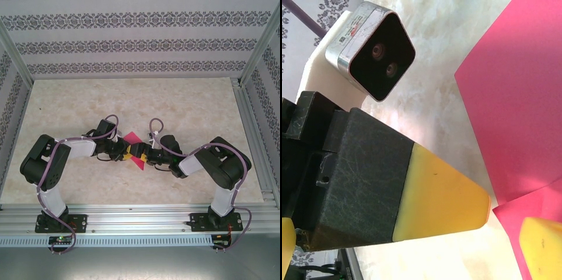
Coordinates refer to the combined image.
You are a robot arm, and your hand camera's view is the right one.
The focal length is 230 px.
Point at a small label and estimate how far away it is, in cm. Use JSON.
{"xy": [351, 26], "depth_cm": 11.3}
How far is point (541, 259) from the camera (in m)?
0.081
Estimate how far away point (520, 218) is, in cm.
11.6
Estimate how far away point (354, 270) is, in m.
0.350
